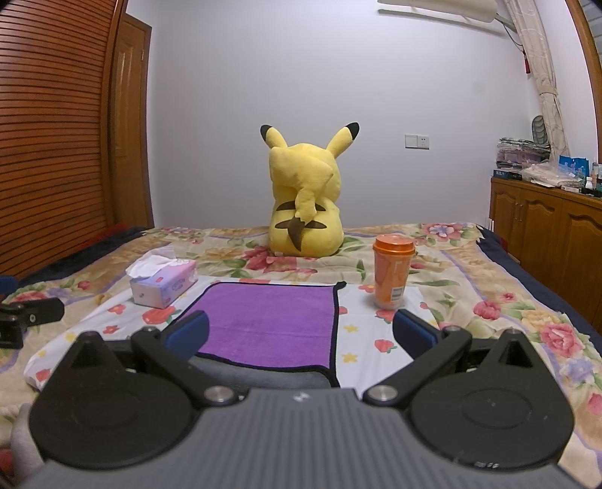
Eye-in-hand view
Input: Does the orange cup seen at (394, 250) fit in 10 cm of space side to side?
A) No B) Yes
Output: B
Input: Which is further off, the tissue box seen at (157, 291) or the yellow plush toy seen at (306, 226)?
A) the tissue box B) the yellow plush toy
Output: B
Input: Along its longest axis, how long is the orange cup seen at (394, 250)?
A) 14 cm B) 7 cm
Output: A
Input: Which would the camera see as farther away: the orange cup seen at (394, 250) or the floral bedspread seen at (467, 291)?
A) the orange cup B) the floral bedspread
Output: B
